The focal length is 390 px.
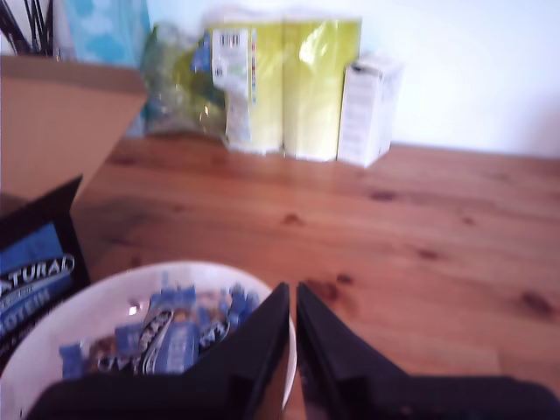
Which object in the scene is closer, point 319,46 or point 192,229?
point 192,229

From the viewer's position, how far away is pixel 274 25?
571 mm

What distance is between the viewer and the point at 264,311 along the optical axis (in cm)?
10.7

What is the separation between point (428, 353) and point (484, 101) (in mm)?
502

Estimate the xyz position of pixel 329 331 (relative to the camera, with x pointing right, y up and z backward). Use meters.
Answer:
(0.011, -0.029, -0.096)

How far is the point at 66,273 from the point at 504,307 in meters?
0.391

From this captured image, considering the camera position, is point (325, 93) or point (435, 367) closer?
point (435, 367)

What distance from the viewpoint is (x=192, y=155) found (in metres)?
0.669

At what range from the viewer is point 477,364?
30.6 centimetres

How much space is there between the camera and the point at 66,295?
353 mm

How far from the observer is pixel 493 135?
683 mm

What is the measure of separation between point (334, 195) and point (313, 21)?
0.798 feet

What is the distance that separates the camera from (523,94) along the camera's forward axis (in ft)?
2.097

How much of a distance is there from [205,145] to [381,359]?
66.1 centimetres

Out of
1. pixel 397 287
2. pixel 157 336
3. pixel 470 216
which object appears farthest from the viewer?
pixel 470 216

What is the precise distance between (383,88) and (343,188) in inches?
6.22

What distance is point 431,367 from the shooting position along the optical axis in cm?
30.4

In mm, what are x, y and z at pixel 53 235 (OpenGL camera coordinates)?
(-190, -19, -327)

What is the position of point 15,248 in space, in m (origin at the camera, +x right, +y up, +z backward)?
(-0.201, -0.027, -0.295)

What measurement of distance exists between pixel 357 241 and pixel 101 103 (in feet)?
1.005

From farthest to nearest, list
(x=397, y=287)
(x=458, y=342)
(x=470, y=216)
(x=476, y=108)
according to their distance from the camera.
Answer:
1. (x=476, y=108)
2. (x=470, y=216)
3. (x=397, y=287)
4. (x=458, y=342)

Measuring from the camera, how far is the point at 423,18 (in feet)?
2.032

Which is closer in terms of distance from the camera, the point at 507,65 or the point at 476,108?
the point at 507,65
